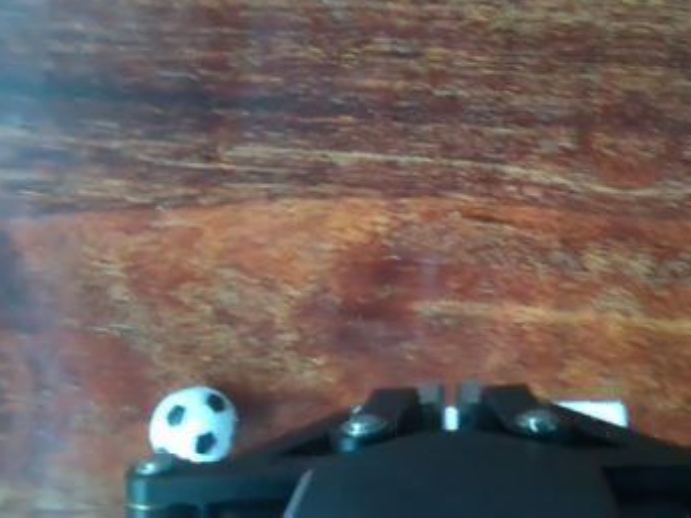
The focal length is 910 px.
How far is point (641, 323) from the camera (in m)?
0.43
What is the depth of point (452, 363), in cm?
42.7
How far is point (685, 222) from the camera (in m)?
0.42
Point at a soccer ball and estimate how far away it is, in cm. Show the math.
Pixel: (194, 416)
Edges: (154, 413), (233, 432)
Size in pixels = sqrt((233 - 154)^2 + (432 - 413)^2) = 81 px
Actual size ≈ 3.5 cm
Distance from the camera = focal length * actual size / size in pixels = 910 * 3.5 / 81 = 39.3 cm
